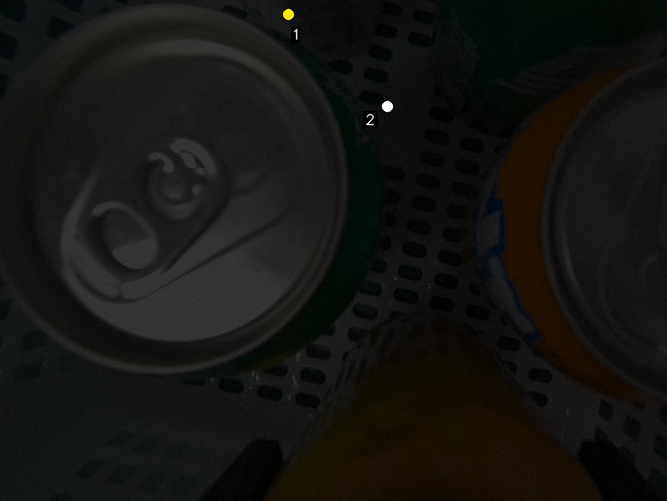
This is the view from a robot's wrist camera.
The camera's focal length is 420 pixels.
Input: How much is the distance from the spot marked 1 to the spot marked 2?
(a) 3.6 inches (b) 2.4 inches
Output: (b)
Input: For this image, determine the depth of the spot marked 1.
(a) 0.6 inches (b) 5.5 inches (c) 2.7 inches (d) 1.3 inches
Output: (b)
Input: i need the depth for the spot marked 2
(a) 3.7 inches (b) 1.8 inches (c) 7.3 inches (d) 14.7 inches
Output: (c)
